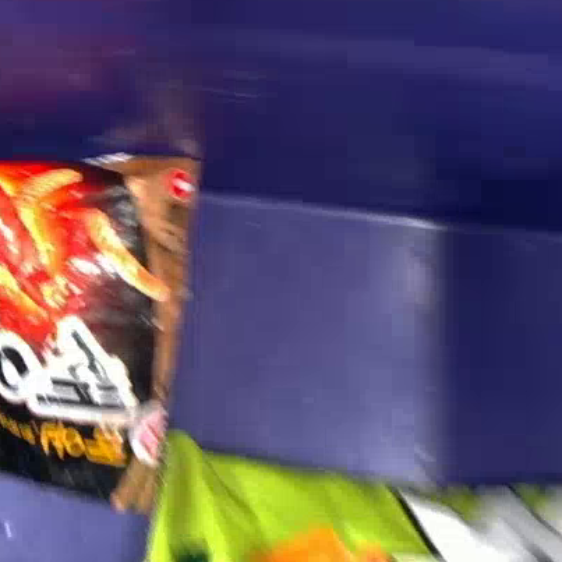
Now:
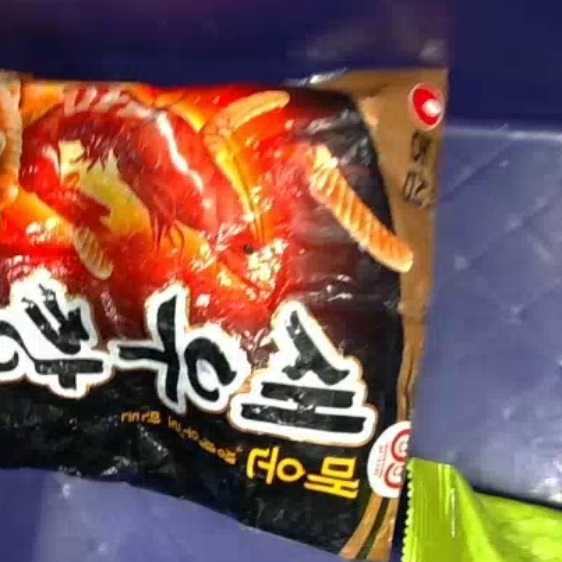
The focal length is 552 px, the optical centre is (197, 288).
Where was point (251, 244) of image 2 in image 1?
[45, 279]
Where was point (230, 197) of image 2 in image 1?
[30, 244]
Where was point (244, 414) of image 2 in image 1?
[39, 404]
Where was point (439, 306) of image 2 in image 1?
[195, 323]
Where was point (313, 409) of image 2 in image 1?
[90, 399]
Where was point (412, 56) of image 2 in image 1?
[166, 147]
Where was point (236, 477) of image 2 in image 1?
[36, 454]
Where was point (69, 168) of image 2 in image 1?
out of view
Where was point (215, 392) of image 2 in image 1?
[17, 387]
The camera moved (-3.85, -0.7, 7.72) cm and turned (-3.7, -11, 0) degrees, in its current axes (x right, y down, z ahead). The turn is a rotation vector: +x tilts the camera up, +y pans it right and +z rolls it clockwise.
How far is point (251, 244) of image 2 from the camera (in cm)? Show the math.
In image 1: (45, 279)
Lens distortion: small
With the camera's turn undone = (45, 279) rotated by (3.7, 11, 0) degrees = (154, 244)
Disparity in x = 154 − 251 = -97 px
Pixels from centre = 154 − 197 = -43 px
Depth = (focal length × move right − pixels from centre × move ahead) / disparity = (552 × (-3.85) − (-43) × 7.72) / (-97) = (-2125.2 − (-331.96)) / (-97) = -1793.24 / (-97) = 18.5 cm
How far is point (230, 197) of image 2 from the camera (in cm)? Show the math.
In image 1: (30, 244)
Lens distortion: small
With the camera's turn undone = (30, 244) rotated by (3.7, 11, 0) degrees = (140, 210)
Disparity in x = 140 − 230 = -90 px
Pixels from centre = 140 − 197 = -57 px
Depth = (focal length × move right − pixels from centre × move ahead) / disparity = (552 × (-3.85) − (-57) × 7.72) / (-90) = (-2125.2 − (-440.04)) / (-90) = -1685.16 / (-90) = 18.7 cm
